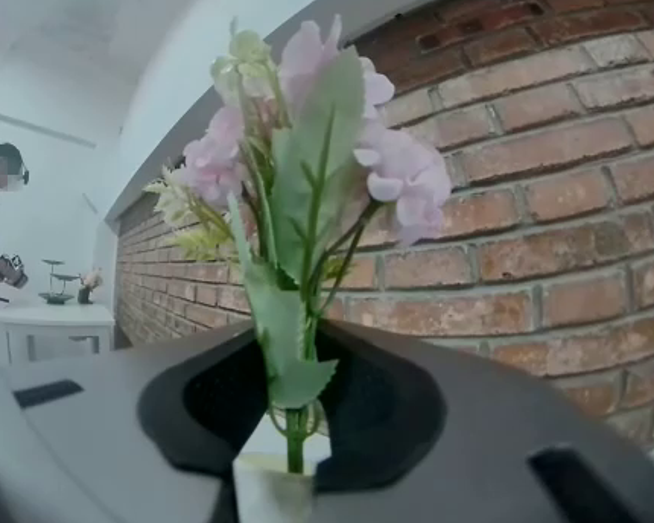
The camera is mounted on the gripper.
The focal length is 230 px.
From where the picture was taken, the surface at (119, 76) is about 134.4 cm away.
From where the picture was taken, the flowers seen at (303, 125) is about 7.3 cm away.
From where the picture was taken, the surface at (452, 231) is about 26.7 cm away.
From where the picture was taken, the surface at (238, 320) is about 48.8 cm away.
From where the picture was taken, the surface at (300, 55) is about 6.9 cm away.
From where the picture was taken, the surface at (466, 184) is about 25.5 cm away.
